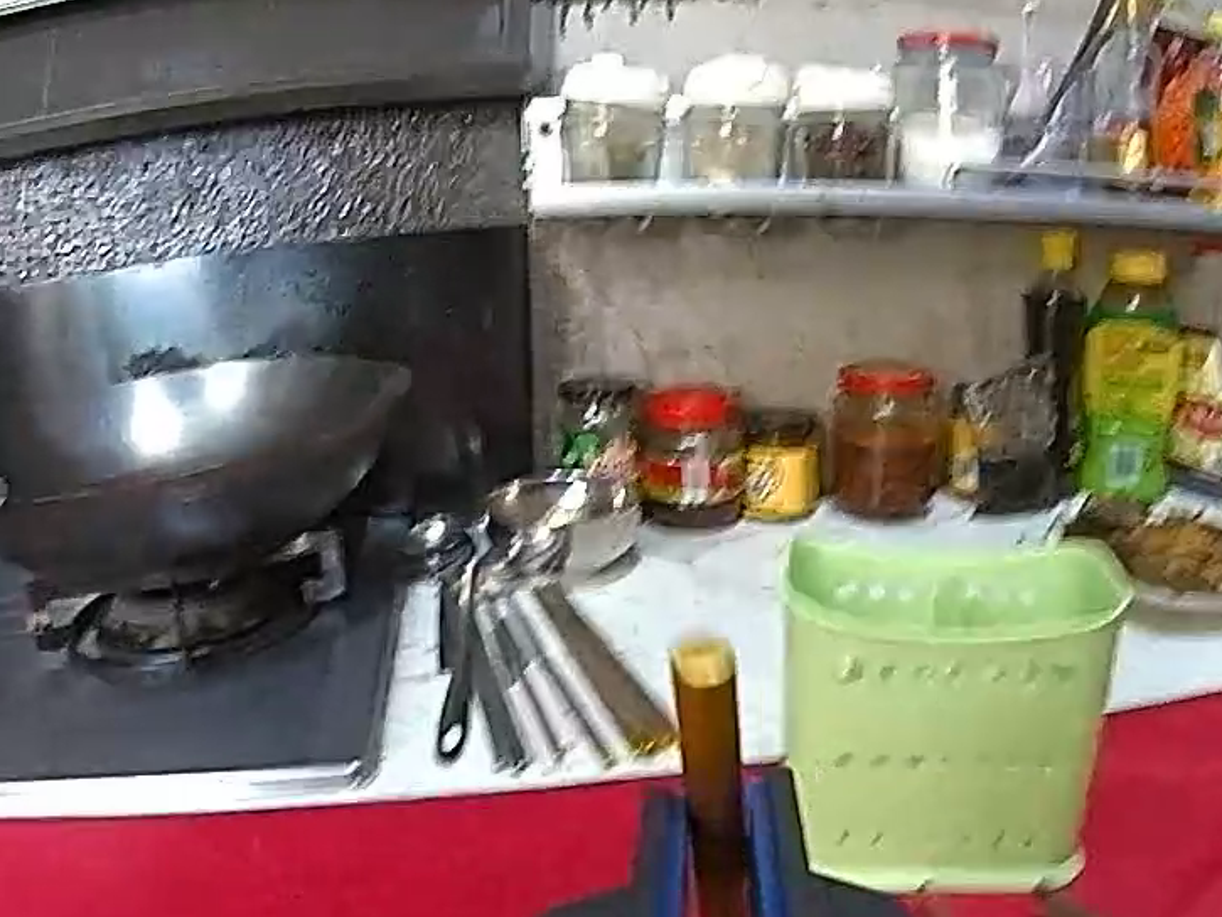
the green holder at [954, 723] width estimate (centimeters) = 13
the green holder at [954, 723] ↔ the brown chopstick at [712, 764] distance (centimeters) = 32
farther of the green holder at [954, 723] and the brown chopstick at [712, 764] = green holder
